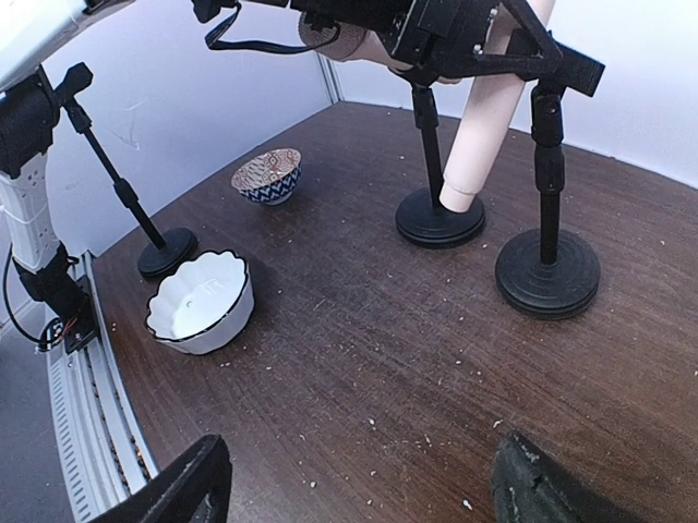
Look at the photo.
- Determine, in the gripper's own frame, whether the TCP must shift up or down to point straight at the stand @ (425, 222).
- Down.
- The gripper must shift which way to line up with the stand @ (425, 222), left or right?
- Right.
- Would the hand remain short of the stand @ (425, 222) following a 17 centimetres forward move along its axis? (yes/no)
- Yes.
